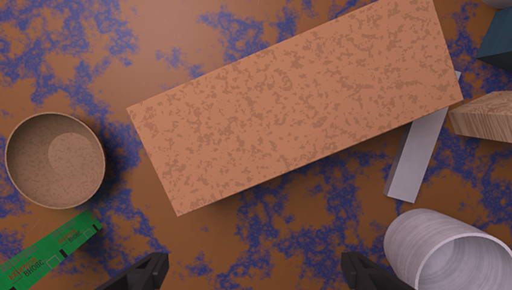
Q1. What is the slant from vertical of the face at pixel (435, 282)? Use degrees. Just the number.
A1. 6

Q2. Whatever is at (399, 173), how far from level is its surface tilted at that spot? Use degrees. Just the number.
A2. 0

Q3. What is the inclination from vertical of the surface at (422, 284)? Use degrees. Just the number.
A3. 6

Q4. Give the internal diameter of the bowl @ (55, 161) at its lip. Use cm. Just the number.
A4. 9

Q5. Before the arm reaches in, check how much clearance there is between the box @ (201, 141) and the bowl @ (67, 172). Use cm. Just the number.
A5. 5

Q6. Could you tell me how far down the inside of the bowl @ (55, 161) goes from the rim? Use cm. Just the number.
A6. 3

